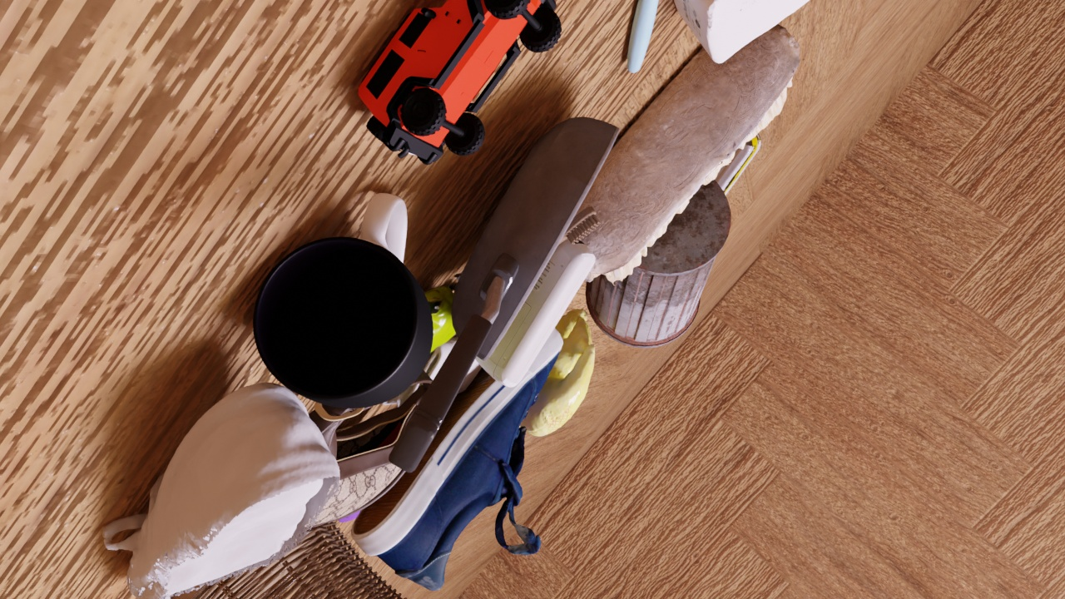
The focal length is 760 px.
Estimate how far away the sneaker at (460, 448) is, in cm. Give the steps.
Opposite edges: (558, 332), (370, 555)
Actual span across the view ≈ 28.2 cm
Apparent span = sqrt((558 - 370)^2 + (555 - 332)^2) = 292 px
Distance = focal length * actual span / apparent span = 760 * 28.2 / 292 = 73.4 cm
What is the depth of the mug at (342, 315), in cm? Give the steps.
Opposite edges: (376, 194), (374, 405)
Actual span across the view ≈ 11.7 cm
Apparent span = sqrt((376 - 374)^2 + (405 - 194)^2) = 211 px
Distance = focal length * actual span / apparent span = 760 * 11.7 / 211 = 42.1 cm
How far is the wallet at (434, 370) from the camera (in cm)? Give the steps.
Opposite edges: (455, 338), (391, 406)
Actual span across the view ≈ 8.5 cm
Apparent span = sqrt((455 - 391)^2 + (406 - 338)^2) = 93 px
Distance = focal length * actual span / apparent span = 760 * 8.5 / 93 = 69.5 cm
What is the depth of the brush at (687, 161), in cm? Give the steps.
Opposite edges: (799, 47), (587, 278)
Actual span across the view ≈ 27.3 cm
Apparent span = sqrt((799 - 587)^2 + (278 - 47)^2) = 314 px
Distance = focal length * actual span / apparent span = 760 * 27.3 / 314 = 66.1 cm
